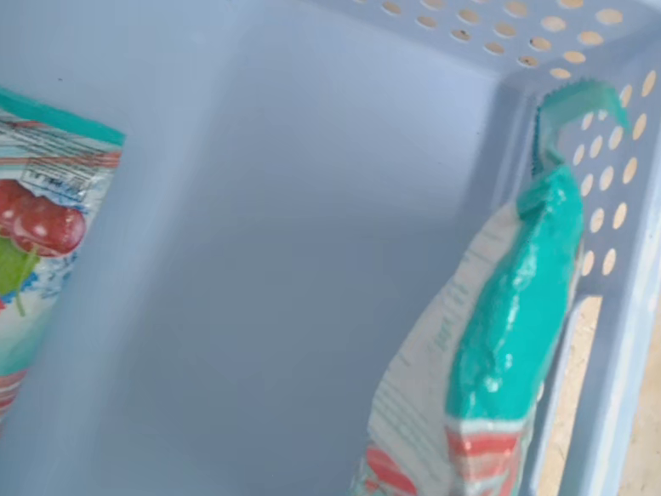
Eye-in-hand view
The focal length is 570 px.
Operator: Can you estimate how far the surface at [78, 408] is from the surface at [56, 475] (cm)?
Robot: Around 2 cm.
Operator: Can you estimate how far the surface at [225, 493] is from the surface at [636, 171] (cm)?
Robot: Around 18 cm.
Operator: Can you estimate how far the surface at [394, 103] is from the surface at [37, 467] (cm)?
Robot: Around 18 cm.
